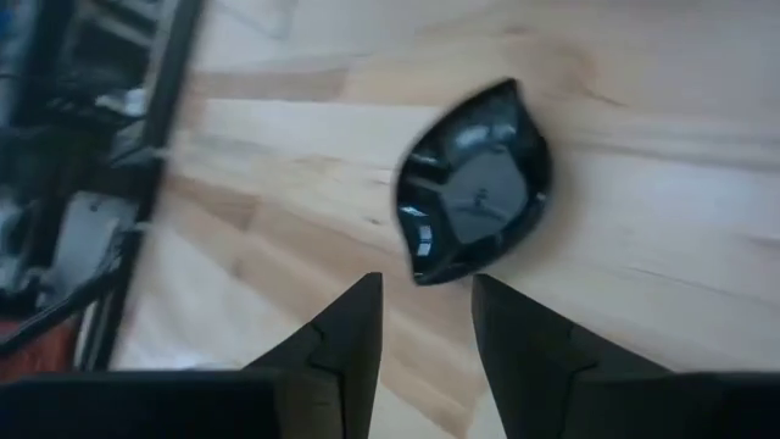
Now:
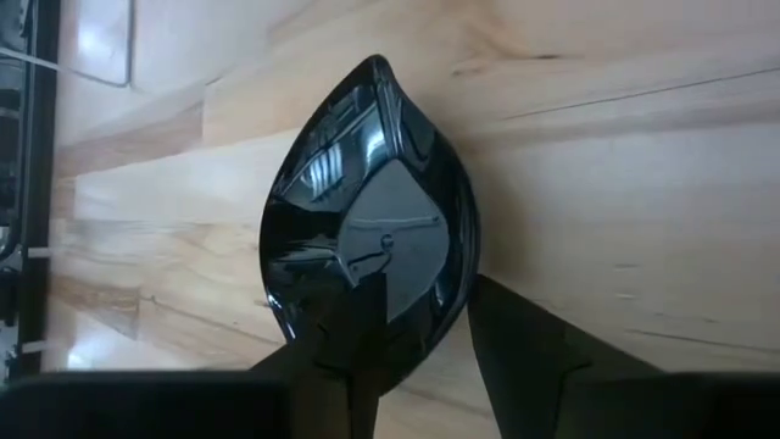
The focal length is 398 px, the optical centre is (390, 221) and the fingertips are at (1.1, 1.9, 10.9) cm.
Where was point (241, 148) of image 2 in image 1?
[377, 110]
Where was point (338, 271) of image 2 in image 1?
[441, 206]
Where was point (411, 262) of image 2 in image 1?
[494, 209]
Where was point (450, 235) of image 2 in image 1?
[527, 197]
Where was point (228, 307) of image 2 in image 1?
[340, 219]
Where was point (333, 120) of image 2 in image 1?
[470, 113]
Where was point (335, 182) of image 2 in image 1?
[456, 151]
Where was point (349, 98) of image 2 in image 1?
[485, 102]
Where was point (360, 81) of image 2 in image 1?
[494, 93]
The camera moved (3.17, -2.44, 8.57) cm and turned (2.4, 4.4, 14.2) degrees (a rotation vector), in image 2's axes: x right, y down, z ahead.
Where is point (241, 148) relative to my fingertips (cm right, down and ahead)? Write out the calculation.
Match in image 1: (377, 110)
Lens distortion: small
Without the rotation = (377, 110) rotated by (-2.4, -4.4, -14.2) degrees = (322, 137)
Parallax in x = 322 - 241 = 81 px
Pixels from centre = 322 - 390 = -68 px
Depth = (focal length × move right - pixels from centre × move ahead) / parallax = (398 × 3.17 - (-68) × 8.57) / 81 = (1261.66 - (-582.76)) / 81 = 1844.42 / 81 = 22.8 cm
Right of the camera = (x - centre x) × depth / focal length = (241 - 390) × 22.8 / 398 = -8.5 cm
Down from the camera = (y - centre y) × depth / focal length = (148 - 221) × 22.8 / 398 = -4.2 cm
From the fingertips = (right, down, depth) - fingertips = (-8.5, -4.2, 22.8) - (1.1, 1.9, 10.9) = (-9.6, -6.1, 11.9) cm
Would the fingertips close on that exact spot? no
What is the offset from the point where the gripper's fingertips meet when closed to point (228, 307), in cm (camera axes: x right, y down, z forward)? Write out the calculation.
Match in image 1: (340, 219)
Lens distortion: small
Without the rotation = (340, 219) rotated by (-2.4, -4.4, -14.2) degrees = (312, 252)
Parallax in x = 312 - 228 = 84 px
Pixels from centre = 312 - 390 = -78 px
Depth = (focal length × move right - pixels from centre × move ahead) / parallax = (398 × 3.17 - (-78) × 8.57) / 84 = (1261.66 - (-668.46)) / 84 = 1930.12 / 84 = 23.0 cm
Right of the camera = (x - centre x) × depth / focal length = (228 - 390) × 23.0 / 398 = -9.4 cm
Down from the camera = (y - centre y) × depth / focal length = (307 - 221) × 23.0 / 398 = 5.0 cm
From the fingertips = (right, down, depth) - fingertips = (-9.4, 5.0, 23.0) - (1.1, 1.9, 10.9) = (-10.5, 3.1, 12.1) cm
Would the fingertips close on that exact spot? no
